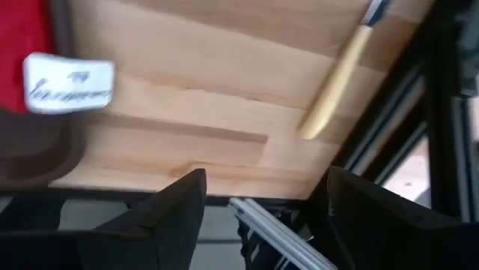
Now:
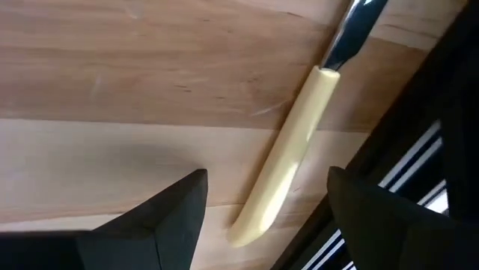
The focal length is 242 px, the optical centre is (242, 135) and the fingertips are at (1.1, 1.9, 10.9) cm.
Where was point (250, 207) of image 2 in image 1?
[315, 108]
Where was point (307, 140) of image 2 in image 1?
[352, 69]
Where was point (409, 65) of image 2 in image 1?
[408, 30]
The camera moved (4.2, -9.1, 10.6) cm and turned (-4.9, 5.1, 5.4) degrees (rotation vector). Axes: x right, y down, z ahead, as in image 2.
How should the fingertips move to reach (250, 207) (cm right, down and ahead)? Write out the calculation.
Match in image 1: (315, 108)
Lens distortion: small
Without the rotation = (315, 108) rotated by (4.9, -5.1, -5.4) degrees = (289, 82)
Shift in y = 82 - 207 = -125 px
Pixels from centre = 82 - 135 = -53 px
Depth = (focal length * move down - pixels from centre * move ahead) / shift = (242 * (-9.1) - (-53) * 10.6) / (-125) = (-2202.2 - (-561.8)) / (-125) = -1640.4 / (-125) = 13.1 cm
Right of the camera = (x - centre x) * depth / focal length = (250 - 242) * 13.1 / 242 = 0.4 cm
Down from the camera = (y - centre y) * depth / focal length = (207 - 135) * 13.1 / 242 = 3.9 cm
Offset = (right, down, depth) - fingertips = (0.4, 3.9, 13.1) - (1.1, 1.9, 10.9) = (-0.7, 2.0, 2.2) cm
If I closed now, would that point be between the fingertips? no
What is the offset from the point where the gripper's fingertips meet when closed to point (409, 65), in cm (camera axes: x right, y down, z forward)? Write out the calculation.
Match in image 1: (408, 30)
Lens distortion: small
Without the rotation = (408, 30) rotated by (4.9, -5.1, -5.4) degrees = (373, -3)
Shift in y = -3 - 65 = -68 px
Pixels from centre = -3 - 135 = -138 px
Depth = (focal length * move down - pixels from centre * move ahead) / shift = (242 * (-9.1) - (-138) * 10.6) / (-68) = (-2202.2 - (-1462.8)) / (-68) = -739.4 / (-68) = 10.9 cm
Right of the camera = (x - centre x) * depth / focal length = (409 - 242) * 10.9 / 242 = 7.5 cm
Down from the camera = (y - centre y) * depth / focal length = (65 - 135) * 10.9 / 242 = -3.2 cm
Offset = (right, down, depth) - fingertips = (7.5, -3.2, 10.9) - (1.1, 1.9, 10.9) = (6.4, -5.1, 0.0) cm
If I closed now, would that point be between the fingertips? no
